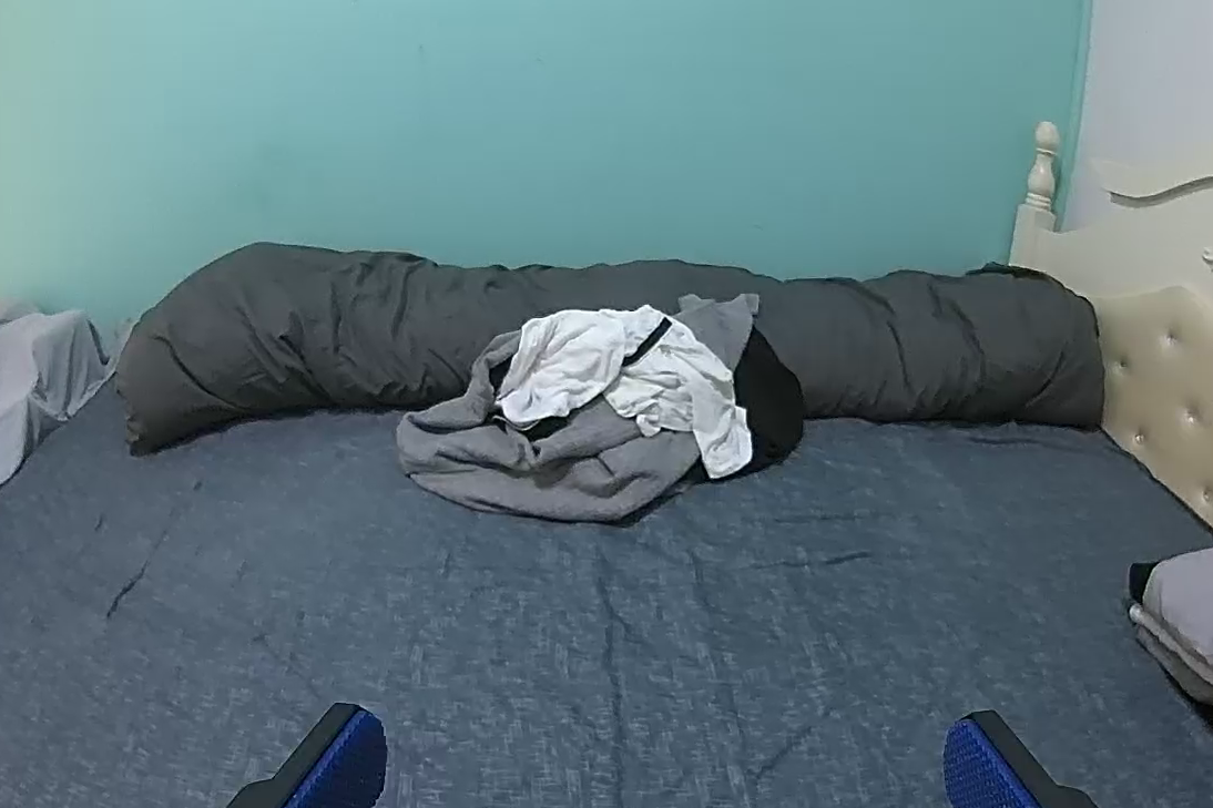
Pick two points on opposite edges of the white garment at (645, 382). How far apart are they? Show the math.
Physical span ≈ 29.5 cm
Edge pixels: (517, 348), (742, 408)
Span in the image = √((742 − 517)² + (408 − 348)²) = 233 px
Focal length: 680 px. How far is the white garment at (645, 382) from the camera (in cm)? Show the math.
Depth = focal length × physical span ÷ span in the image = 680 × 29.5 ÷ 233 = 86.1 cm
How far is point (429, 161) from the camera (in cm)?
100.8
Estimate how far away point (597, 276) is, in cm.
108.2
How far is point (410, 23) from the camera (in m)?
0.863
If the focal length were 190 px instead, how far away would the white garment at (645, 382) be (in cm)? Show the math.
Depth = focal length × physical span ÷ span in the image = 190 × 29.5 ÷ 233 = 24.1 cm
